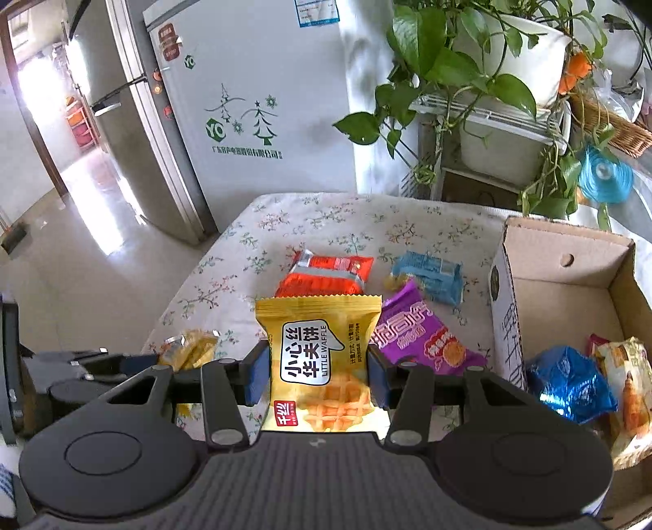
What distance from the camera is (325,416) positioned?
11.6cm

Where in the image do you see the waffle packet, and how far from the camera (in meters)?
(320, 359), 0.124 meters

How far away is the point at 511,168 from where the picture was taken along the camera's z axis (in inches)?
20.10

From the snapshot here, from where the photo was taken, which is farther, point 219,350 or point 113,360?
point 219,350

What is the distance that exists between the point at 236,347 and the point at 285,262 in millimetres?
128

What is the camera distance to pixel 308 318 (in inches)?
5.19

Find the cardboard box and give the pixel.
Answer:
(571, 285)

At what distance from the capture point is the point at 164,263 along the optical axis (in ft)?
2.92

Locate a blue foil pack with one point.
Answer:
(571,383)

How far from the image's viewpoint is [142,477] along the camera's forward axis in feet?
0.13

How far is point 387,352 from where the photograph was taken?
0.775 feet

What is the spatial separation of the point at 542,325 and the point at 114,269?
1197 millimetres

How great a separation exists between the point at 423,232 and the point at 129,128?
811mm

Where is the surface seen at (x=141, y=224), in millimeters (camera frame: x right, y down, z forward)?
(-746, -232, 1122)

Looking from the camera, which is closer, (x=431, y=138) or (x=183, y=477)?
(x=183, y=477)

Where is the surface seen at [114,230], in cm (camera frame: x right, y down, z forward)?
(-92.6, -22.2, 115.7)

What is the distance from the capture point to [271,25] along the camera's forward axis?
318 mm

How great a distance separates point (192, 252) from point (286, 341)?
85.4 centimetres

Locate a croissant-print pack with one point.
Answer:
(628, 383)

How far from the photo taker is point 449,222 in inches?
15.68

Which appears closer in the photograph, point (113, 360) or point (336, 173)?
point (113, 360)
